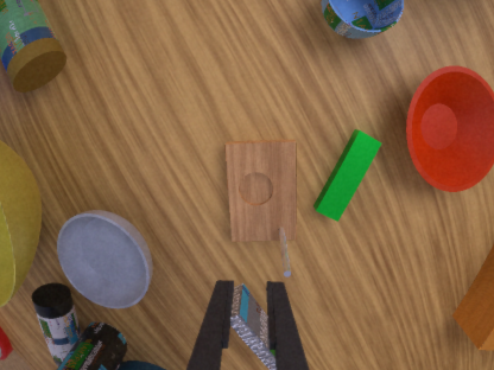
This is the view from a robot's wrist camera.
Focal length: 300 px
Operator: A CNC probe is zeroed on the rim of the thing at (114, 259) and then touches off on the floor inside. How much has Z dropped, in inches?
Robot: about 1 inch
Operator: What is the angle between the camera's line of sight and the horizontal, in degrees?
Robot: about 75 degrees
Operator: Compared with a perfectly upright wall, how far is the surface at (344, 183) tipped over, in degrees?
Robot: about 90 degrees
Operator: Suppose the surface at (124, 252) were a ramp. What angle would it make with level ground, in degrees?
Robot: about 0 degrees
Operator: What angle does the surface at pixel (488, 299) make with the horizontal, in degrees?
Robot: about 90 degrees
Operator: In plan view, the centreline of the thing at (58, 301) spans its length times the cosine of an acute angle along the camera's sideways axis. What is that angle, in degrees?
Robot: about 85 degrees
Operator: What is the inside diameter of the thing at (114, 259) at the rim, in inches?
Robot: about 3 inches
